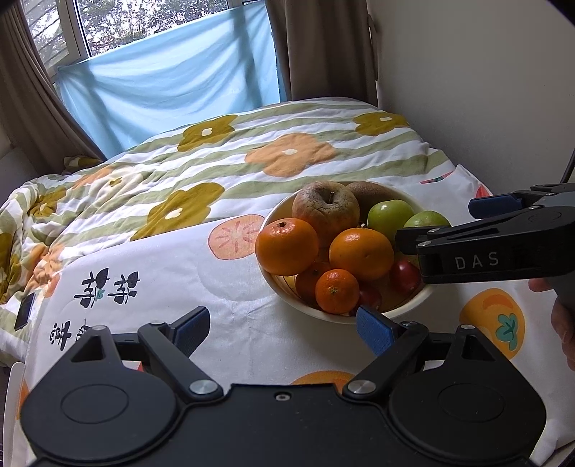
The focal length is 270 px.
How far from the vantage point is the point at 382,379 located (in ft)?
0.212

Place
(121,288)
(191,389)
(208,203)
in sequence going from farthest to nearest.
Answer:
(208,203) → (121,288) → (191,389)

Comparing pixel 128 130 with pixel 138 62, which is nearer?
pixel 138 62

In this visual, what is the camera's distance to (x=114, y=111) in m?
1.211

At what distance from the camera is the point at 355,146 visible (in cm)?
81.1

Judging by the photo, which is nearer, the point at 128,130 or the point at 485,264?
the point at 485,264

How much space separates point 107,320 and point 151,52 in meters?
1.483

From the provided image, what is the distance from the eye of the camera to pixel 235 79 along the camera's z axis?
128.1 cm

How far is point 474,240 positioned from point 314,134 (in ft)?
2.951

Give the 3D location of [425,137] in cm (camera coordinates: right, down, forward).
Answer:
(63.2, -49.5, 99.1)

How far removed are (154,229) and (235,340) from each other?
21.67 inches

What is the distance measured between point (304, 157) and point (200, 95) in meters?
0.943

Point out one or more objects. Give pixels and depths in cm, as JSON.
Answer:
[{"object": "white cloth", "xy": [151, 273], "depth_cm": 32.2}]

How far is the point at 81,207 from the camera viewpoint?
0.865m

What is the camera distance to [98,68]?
0.989 metres

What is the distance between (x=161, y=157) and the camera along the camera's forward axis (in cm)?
101.0

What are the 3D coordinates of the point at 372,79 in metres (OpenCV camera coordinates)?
(0.478, -0.906, 1.162)

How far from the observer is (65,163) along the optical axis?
1241 millimetres
